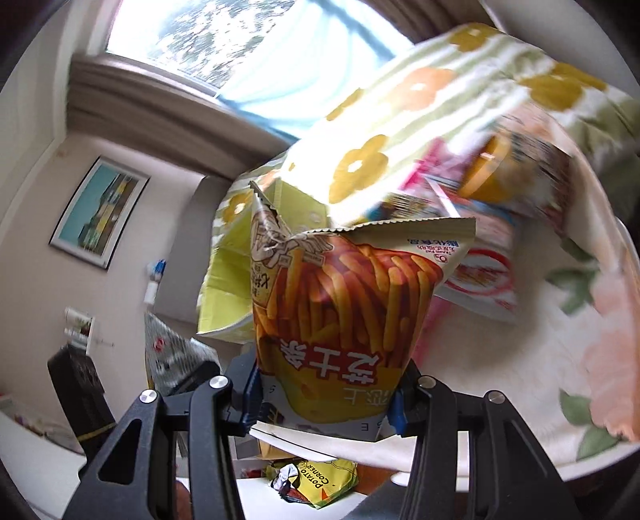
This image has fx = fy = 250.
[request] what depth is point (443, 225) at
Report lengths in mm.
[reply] 88
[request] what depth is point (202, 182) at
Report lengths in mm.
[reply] 1558
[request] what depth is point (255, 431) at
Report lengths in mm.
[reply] 387
